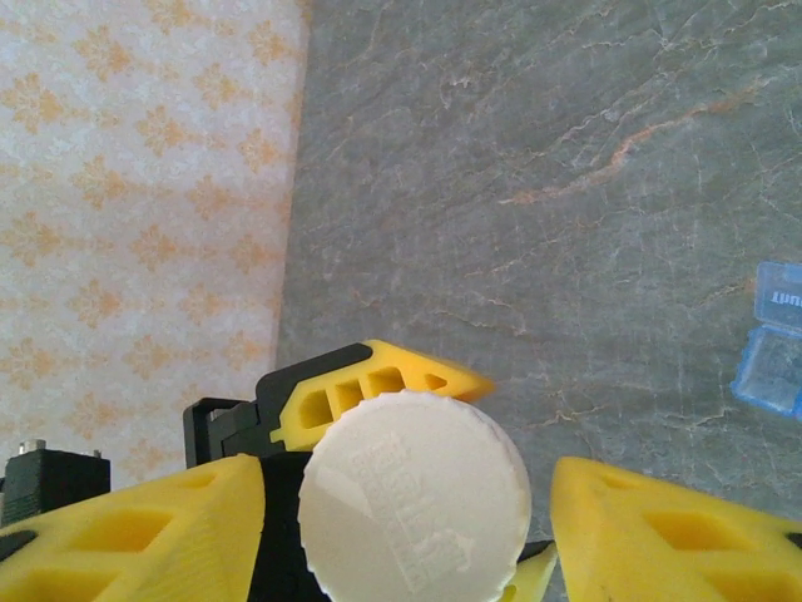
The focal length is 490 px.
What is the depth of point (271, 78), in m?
0.666
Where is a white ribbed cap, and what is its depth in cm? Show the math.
Position in the image: (414, 513)
Edges: (300, 496), (529, 496)
Apparent span = 529 - 300 = 229 px
True span: about 4.6 cm
Depth = focal length * true span / apparent span = 490 * 4.6 / 229 = 9.8 cm
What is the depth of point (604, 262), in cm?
32.3
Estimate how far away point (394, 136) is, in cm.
49.2
